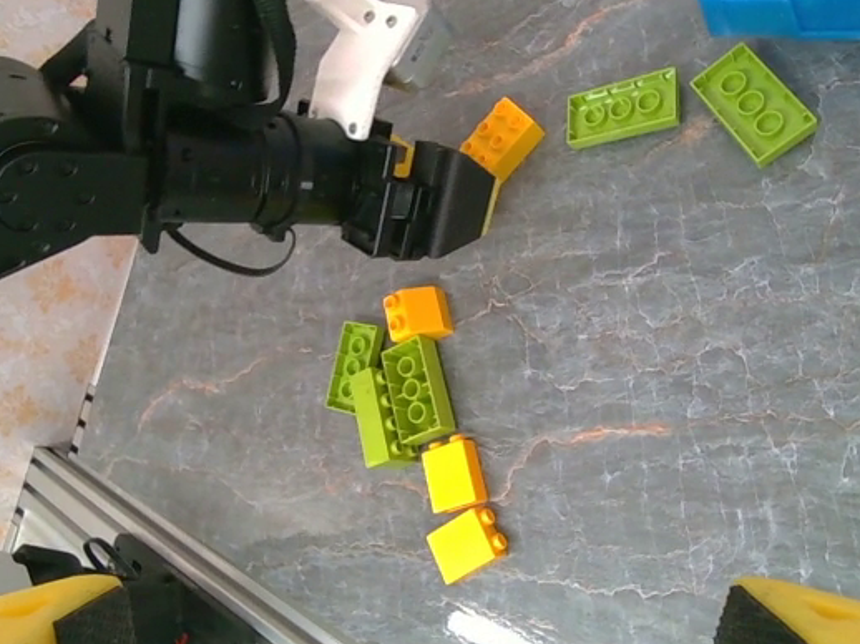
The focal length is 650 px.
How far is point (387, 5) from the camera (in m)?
0.321
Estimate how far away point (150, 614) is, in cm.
49.0
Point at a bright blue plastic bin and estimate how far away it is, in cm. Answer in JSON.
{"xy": [749, 2], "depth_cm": 30.5}
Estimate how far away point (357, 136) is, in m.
0.332
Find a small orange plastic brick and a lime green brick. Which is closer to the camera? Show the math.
Small orange plastic brick: pixel (505, 138), depth ≈ 41.0 cm
Lime green brick: pixel (361, 341), depth ≈ 46.4 cm
Comparison: 41.0 < 46.4
Closer: small orange plastic brick
